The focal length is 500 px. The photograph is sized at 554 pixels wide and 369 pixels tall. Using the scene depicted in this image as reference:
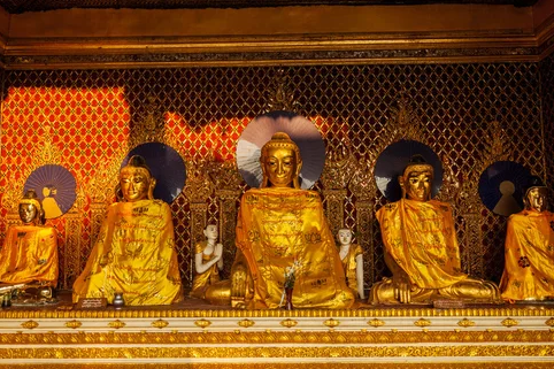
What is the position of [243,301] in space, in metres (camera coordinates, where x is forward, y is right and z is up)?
(4.70, -0.32, -1.10)

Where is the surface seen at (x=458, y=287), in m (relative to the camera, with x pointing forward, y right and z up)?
(5.04, 1.81, -1.04)

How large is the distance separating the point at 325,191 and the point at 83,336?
338 centimetres

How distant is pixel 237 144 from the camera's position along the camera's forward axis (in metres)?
6.54

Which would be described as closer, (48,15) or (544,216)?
(544,216)

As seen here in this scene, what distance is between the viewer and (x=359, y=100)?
6.60 metres

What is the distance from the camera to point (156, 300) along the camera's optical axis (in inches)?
195

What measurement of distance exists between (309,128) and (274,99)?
604 millimetres

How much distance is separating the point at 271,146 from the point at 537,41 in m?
3.73

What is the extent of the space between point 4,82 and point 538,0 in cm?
692

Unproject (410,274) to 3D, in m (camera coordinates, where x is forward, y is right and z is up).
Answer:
(5.21, 1.39, -0.93)

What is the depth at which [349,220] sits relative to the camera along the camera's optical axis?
6.38 metres

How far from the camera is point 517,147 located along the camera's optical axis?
6.44 m

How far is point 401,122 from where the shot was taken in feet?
21.5

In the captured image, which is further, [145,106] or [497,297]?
[145,106]

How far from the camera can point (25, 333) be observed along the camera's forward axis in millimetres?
4266

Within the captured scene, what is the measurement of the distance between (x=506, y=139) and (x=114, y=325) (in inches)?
203

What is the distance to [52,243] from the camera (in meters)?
5.63

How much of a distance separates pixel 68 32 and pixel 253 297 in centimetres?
434

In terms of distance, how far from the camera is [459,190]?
643 cm

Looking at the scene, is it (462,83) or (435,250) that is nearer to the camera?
(435,250)
